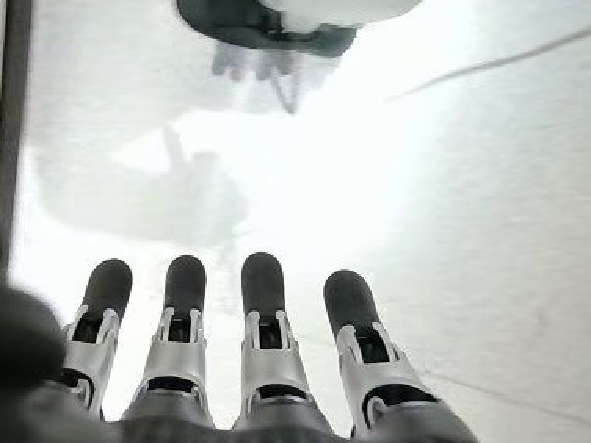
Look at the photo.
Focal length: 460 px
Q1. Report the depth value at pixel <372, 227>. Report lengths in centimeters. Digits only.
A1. 55.9

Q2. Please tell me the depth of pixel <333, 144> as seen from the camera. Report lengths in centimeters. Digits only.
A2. 53.6

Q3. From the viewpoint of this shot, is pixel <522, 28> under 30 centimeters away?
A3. No.

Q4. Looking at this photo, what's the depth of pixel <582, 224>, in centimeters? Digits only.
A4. 56.4

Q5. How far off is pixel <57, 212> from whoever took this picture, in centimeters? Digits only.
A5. 52.9

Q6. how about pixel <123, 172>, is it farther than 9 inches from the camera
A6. Yes.

